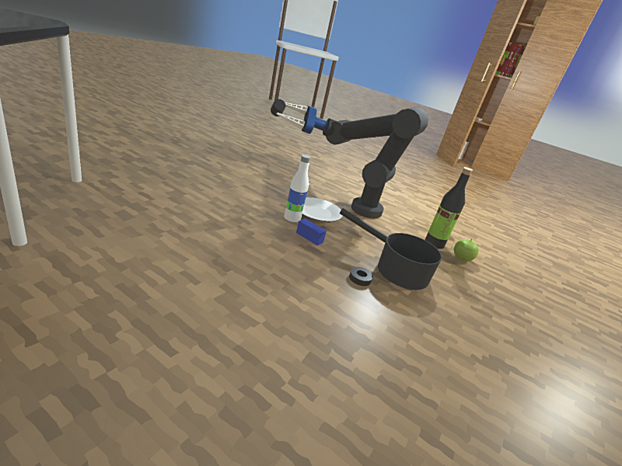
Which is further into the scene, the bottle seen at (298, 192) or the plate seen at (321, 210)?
The plate.
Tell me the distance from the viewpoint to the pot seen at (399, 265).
~1.04 m.
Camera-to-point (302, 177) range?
~1.20 m.
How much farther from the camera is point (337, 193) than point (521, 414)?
~0.84 m.
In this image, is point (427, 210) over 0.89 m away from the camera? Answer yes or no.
Yes.
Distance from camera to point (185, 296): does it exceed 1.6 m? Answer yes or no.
No.
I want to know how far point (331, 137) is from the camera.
~1.60 m.
